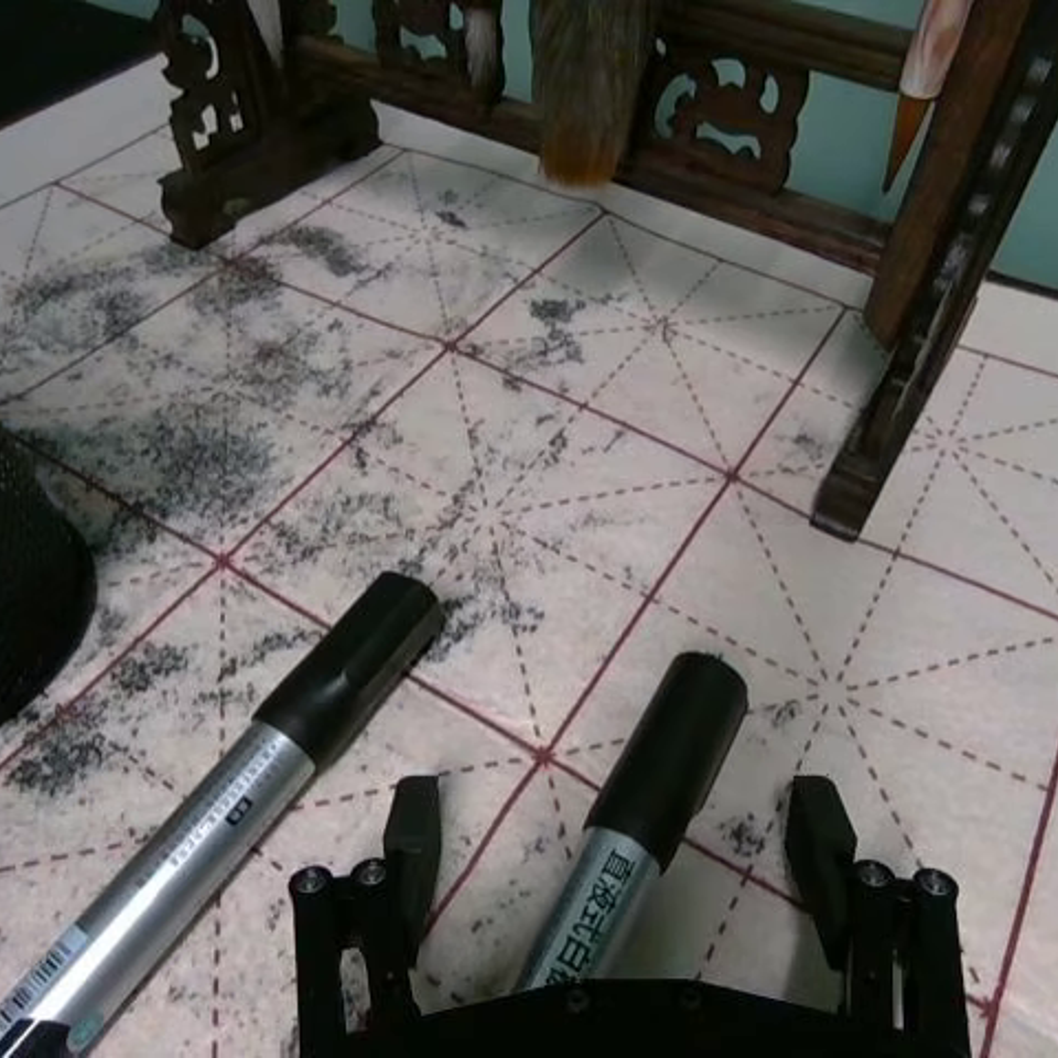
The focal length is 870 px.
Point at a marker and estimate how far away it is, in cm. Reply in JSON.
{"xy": [73, 992], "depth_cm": 14.8}
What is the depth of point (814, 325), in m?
0.292
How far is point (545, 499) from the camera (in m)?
0.238
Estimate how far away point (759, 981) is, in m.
0.164
